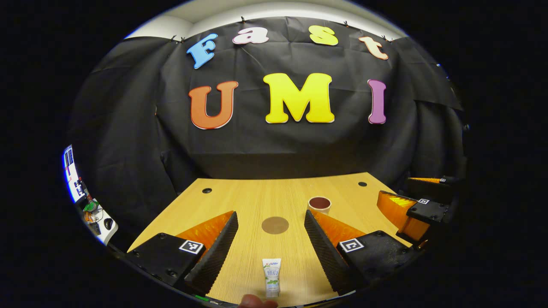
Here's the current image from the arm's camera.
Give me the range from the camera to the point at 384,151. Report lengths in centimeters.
62.4 cm
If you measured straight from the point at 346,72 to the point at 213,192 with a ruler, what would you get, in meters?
1.070 m
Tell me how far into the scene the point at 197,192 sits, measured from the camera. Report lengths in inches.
23.3 in
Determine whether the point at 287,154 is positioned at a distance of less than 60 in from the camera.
yes
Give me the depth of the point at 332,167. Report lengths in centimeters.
73.8 cm
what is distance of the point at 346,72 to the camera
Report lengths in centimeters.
58.4 cm
